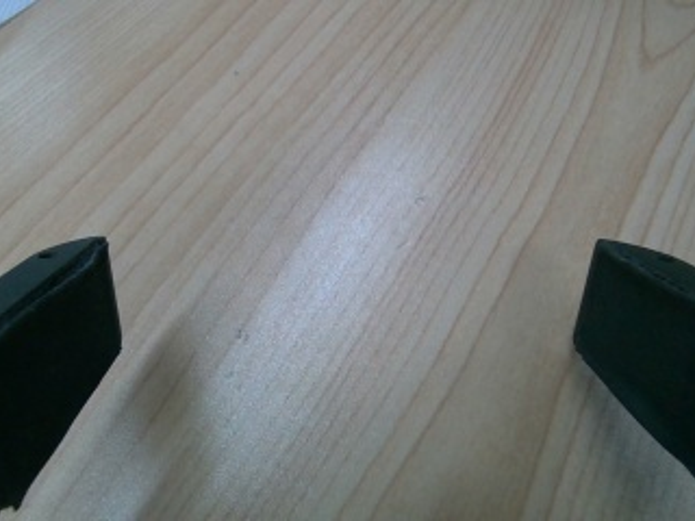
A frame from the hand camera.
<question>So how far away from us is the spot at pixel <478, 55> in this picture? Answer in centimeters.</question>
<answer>~14.9cm</answer>
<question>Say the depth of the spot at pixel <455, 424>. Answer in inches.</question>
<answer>~3.9in</answer>
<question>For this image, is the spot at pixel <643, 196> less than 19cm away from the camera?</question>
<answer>yep</answer>
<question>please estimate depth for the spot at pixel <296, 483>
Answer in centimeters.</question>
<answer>~9.5cm</answer>
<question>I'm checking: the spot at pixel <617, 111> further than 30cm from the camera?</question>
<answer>nope</answer>
